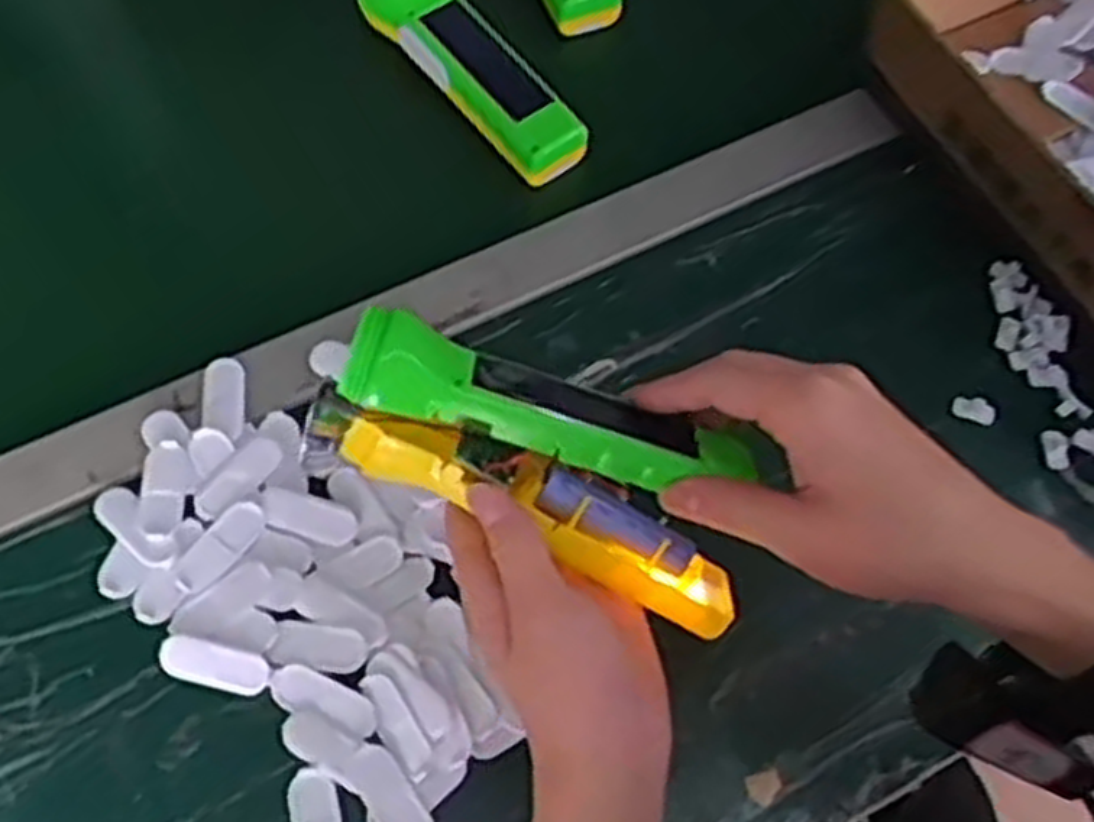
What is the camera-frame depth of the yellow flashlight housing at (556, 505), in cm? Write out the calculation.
Opposite edges: (352, 419), (736, 607)
Actual size parallel to the image plane: about 16.8 cm
Size in pixels = sqrt((736 - 352)^2 + (607 - 419)^2) = 428 px
Focal length: about 1150 px
Distance = focal length * actual size / size in pixels = 1150 * 16.8 / 428 = 45.1 cm
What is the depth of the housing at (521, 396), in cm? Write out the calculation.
Opposite edges: (354, 329), (756, 478)
Actual size parallel to the image plane: about 16.7 cm
Size in pixels = sqrt((756 - 354)^2 + (478 - 329)^2) = 429 px
Distance = focal length * actual size / size in pixels = 1150 * 16.7 / 429 = 44.8 cm
